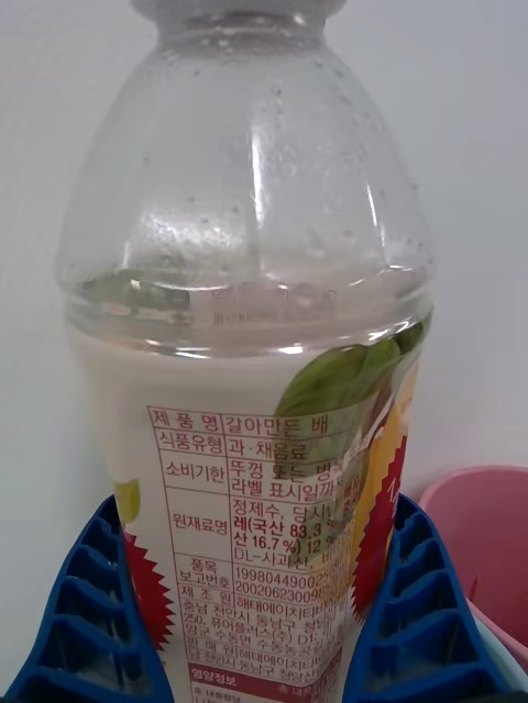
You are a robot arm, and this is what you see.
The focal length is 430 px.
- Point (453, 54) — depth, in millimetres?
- The depth is 211 millimetres.
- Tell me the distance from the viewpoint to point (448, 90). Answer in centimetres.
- Close to 21.6 centimetres.
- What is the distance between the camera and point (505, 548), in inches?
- Looks like 12.5 inches.
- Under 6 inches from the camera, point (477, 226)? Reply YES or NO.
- NO
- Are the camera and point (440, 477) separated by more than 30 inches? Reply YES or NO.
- NO
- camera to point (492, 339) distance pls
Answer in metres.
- Looks like 0.283 metres.
